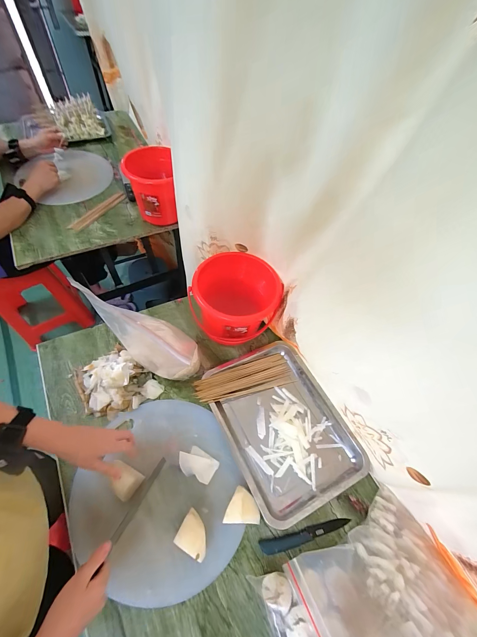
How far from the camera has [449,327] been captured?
0.369 metres

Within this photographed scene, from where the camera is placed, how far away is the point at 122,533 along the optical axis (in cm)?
41.7

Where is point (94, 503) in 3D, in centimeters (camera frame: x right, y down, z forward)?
(-28.1, 36.3, 43.8)

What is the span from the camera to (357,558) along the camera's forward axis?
1.402ft

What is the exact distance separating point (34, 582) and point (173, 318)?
56.9 centimetres

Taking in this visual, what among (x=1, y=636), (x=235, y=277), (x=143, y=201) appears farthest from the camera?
(x=143, y=201)

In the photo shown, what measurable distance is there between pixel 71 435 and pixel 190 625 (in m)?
0.383

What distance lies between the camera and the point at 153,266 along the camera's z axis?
1.583 metres

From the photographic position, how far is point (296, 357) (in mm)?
667

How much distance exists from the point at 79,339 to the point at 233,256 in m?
0.456

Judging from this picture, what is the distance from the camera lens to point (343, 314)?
451 millimetres

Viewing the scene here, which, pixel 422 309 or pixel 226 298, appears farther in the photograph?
pixel 226 298

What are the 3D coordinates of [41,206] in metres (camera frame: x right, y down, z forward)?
(-0.711, -0.394, 0.905)

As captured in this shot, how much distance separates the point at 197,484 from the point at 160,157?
98.1cm

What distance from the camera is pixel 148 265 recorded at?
1.589m

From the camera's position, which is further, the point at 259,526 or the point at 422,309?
the point at 259,526

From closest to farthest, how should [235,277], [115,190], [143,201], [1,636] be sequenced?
1. [1,636]
2. [235,277]
3. [143,201]
4. [115,190]

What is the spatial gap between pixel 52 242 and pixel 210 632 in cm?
107.9

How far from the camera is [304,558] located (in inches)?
15.05

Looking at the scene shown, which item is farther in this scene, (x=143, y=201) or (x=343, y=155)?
(x=143, y=201)

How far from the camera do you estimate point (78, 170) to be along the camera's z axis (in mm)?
1061

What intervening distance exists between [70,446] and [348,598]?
0.526m

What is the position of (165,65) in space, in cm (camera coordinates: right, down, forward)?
(-17.9, -59.2, 65.8)
